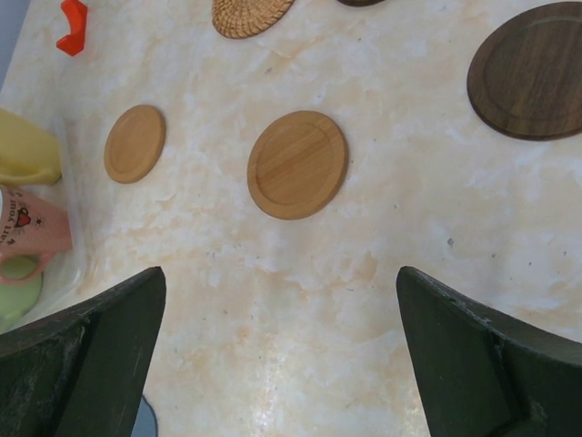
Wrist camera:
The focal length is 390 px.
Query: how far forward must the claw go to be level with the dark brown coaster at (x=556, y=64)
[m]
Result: about 0.146 m
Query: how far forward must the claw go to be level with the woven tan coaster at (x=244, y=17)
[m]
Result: about 0.320 m
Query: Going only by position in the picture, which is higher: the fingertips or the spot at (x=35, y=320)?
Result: the fingertips
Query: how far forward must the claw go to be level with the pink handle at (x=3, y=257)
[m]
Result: about 0.142 m
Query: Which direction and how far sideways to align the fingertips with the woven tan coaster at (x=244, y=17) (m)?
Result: left 0.042 m
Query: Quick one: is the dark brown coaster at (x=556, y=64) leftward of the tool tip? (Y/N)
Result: N
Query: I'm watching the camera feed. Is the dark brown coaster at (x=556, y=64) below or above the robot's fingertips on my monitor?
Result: above
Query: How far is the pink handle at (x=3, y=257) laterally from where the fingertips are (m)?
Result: left 0.281 m
